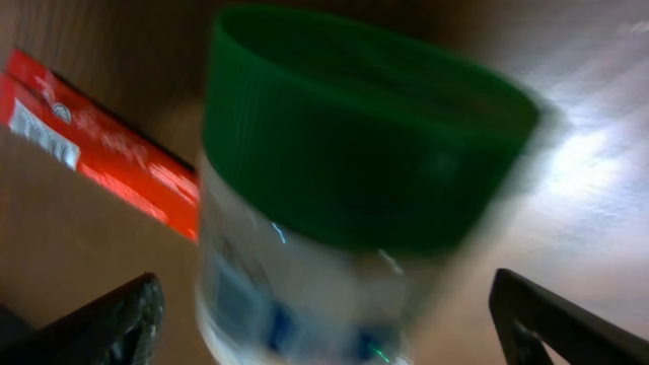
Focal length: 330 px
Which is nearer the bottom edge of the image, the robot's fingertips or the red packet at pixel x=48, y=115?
the robot's fingertips

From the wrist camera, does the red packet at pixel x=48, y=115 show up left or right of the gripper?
left

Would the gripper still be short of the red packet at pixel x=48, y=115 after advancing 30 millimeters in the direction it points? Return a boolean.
true

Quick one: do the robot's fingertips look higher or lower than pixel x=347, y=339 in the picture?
higher

